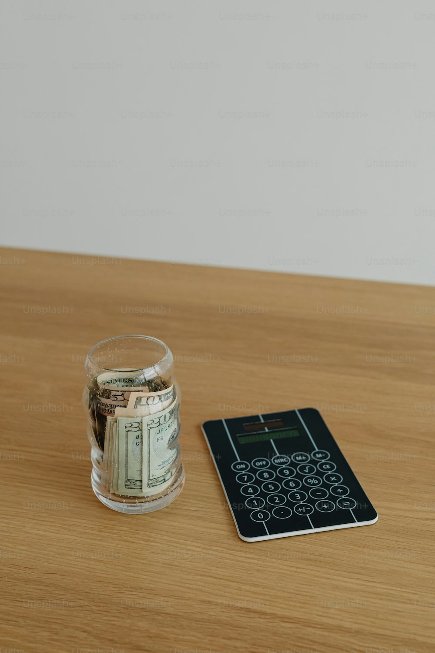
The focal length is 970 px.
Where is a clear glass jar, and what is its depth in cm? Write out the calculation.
Position in the image: (134, 423)
Edge pixels: (127, 335), (140, 512)
Size in pixels = √((140 − 127)² + (512 − 335)²) = 177 px
Actual size ≈ 12.6 cm
Depth = focal length × actual size ÷ size in pixels = 970 × 12.6 ÷ 177 = 69.1 cm
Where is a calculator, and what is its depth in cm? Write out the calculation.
Position in the image: (286, 475)
Edge pixels: (202, 429), (373, 523)
Size in pixels = √((373 − 202)² + (523 − 429)²) = 195 px
Actual size ≈ 14.8 cm
Depth = focal length × actual size ÷ size in pixels = 970 × 14.8 ÷ 195 = 73.6 cm
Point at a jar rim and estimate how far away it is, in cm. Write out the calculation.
Position in the image: (121, 338)
Edge pixels: (86, 356), (168, 347)
Size in pixels = √((168 − 86)² + (356 − 347)²) = 82 px
Actual size ≈ 6.0 cm
Depth = focal length × actual size ÷ size in pixels = 970 × 6.0 ÷ 82 = 71.0 cm
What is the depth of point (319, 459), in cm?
75.2
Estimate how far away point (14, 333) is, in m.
0.928
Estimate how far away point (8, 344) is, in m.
0.907
